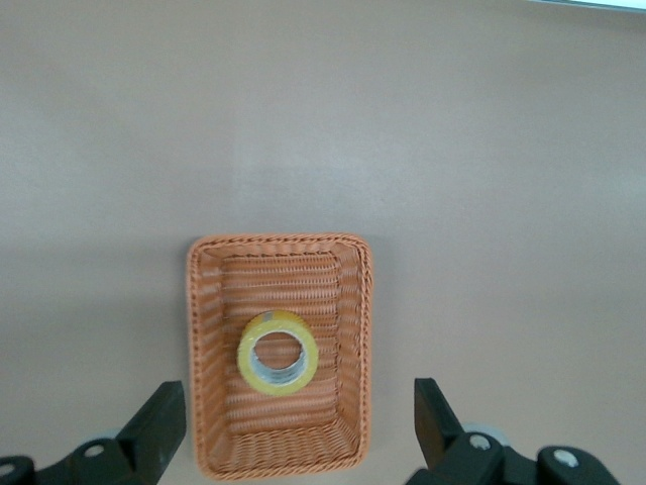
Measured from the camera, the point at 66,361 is 550 mm away.
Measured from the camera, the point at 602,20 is 601 mm away.
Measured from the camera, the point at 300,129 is 561 mm away.
